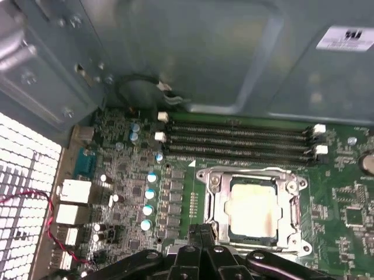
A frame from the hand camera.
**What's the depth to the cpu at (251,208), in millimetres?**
Somewhere near 200 mm.

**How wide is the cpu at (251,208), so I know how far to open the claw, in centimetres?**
Approximately 4.5 cm.

